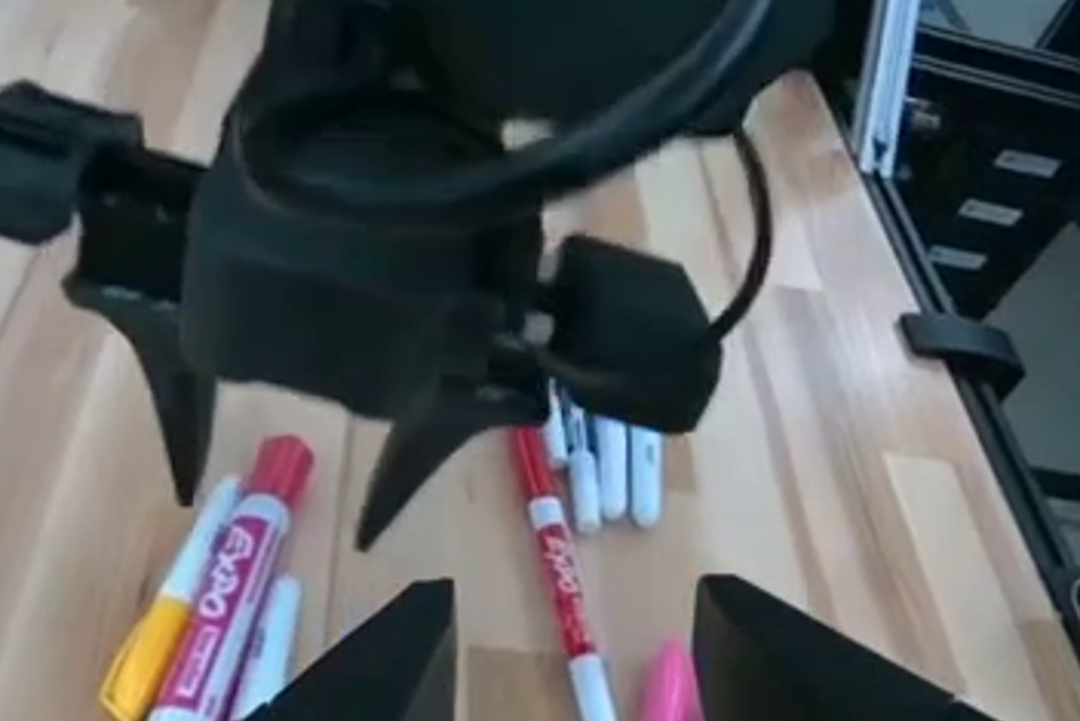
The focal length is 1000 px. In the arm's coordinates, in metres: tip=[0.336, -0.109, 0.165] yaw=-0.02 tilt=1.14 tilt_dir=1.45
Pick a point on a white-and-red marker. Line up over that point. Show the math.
White-and-red marker: at (532, 458)
Spot straight below the gripper: below the picture
Gap right in the picture ≈ 0.034 m
Gap up in the picture ≈ 0.184 m
Picture right, in the arm's axes = (cos(yaw), sin(yaw)) = (cos(-0.02), sin(-0.02)) = (1.000, -0.020)
Picture up, in the arm's axes = (-sin(yaw), cos(yaw)) = (0.020, 1.000)
Move = gap right × picture right + gap up × picture up = 0.034 × (1.000, -0.020) + 0.184 × (0.020, 1.000) = (0.038, 0.183) m
New position = tip + move = (0.336, -0.109) + (0.038, 0.183) = (0.374, 0.074) m
Length of the move = √(0.038² + 0.183²) = 0.187 m
Already lined up (within 0.02 m)? 0.187 ≥ 0.02, so no
